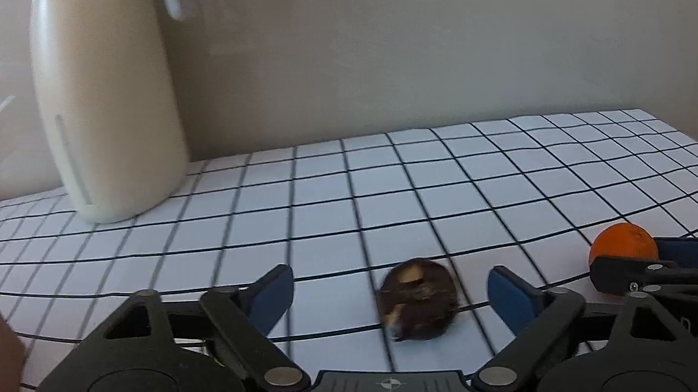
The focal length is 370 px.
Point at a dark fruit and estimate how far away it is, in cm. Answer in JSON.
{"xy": [419, 299], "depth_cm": 15.5}
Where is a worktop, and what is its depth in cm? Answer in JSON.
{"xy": [440, 183], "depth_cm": 28.7}
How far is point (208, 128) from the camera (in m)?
0.34
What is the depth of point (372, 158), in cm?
32.7
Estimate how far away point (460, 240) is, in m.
0.23
